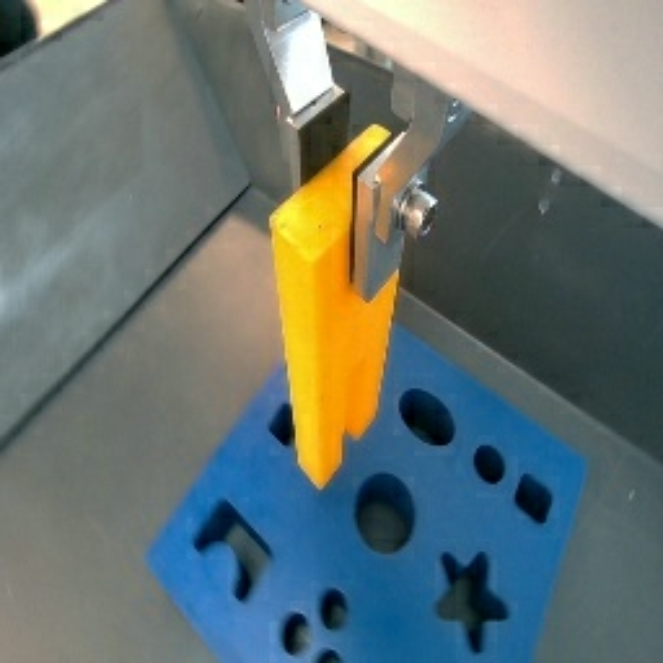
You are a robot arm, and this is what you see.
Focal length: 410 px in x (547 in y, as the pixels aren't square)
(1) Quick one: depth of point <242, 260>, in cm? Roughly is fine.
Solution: The depth is 46cm.
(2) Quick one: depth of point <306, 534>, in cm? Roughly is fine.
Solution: The depth is 28cm.
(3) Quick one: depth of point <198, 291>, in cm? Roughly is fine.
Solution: The depth is 44cm.
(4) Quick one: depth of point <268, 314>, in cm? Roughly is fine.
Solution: The depth is 43cm.
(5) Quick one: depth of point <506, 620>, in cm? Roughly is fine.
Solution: The depth is 25cm.
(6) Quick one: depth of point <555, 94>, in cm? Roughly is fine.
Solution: The depth is 6cm.
